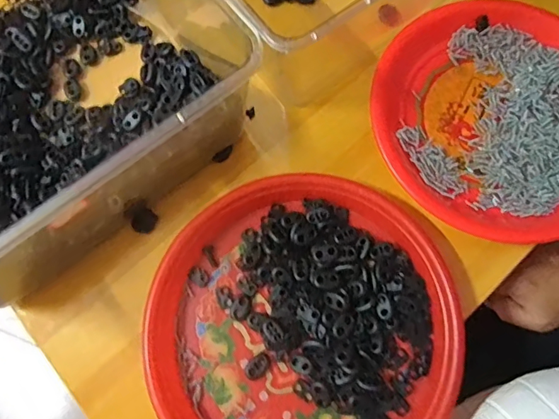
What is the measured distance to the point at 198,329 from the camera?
1.316ft

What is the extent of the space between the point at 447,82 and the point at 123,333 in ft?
1.19

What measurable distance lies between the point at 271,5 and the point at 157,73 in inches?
5.25

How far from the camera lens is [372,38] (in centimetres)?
46.0

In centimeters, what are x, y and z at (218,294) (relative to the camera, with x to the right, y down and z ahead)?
(-4.9, 6.8, 40.5)

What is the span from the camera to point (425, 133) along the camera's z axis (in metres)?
0.43

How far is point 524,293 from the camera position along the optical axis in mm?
447

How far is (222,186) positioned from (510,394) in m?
0.27

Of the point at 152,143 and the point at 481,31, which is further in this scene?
the point at 481,31

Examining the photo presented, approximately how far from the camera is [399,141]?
0.42m

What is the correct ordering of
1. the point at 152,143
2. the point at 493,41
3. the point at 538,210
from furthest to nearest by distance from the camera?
the point at 493,41, the point at 538,210, the point at 152,143

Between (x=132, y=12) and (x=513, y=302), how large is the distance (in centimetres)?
46.5

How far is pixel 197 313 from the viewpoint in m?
0.40

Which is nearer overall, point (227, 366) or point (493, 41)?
point (227, 366)

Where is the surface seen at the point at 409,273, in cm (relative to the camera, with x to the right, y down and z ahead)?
(10.9, 5.2, 39.9)

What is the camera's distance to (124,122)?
1.372 ft

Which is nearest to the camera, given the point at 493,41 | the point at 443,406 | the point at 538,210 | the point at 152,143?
the point at 152,143

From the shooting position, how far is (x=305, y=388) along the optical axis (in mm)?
386

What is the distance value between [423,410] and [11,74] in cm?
45.6

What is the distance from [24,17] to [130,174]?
22.0 centimetres

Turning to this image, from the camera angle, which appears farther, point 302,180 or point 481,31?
point 481,31

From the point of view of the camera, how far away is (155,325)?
0.38m

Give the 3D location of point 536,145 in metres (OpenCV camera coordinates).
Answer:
(0.230, -0.058, 0.416)
